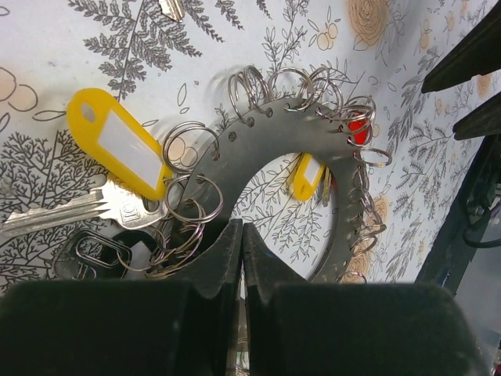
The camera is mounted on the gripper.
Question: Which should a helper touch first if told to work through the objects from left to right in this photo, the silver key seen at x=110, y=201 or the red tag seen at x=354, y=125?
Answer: The silver key

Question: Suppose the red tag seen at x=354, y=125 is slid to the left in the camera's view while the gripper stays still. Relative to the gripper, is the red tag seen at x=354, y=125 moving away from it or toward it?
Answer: Toward it

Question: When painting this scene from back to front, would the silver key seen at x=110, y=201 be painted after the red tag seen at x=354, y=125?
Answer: Yes

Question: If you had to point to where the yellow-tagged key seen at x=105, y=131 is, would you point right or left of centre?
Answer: Left

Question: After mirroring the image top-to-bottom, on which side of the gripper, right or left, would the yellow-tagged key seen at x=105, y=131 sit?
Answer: Left

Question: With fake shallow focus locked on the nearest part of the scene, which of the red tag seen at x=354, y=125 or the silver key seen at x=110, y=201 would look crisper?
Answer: The silver key

